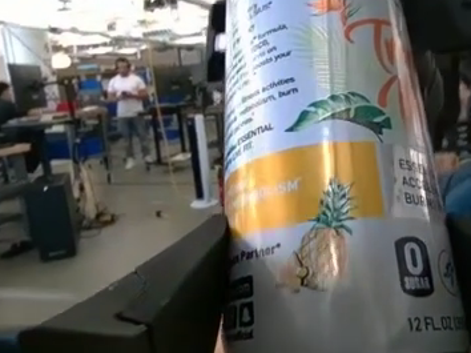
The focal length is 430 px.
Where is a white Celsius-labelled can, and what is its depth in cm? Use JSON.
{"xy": [345, 317], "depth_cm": 7.8}
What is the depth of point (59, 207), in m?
3.288
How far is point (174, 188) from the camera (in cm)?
484.6
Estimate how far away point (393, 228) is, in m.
0.087
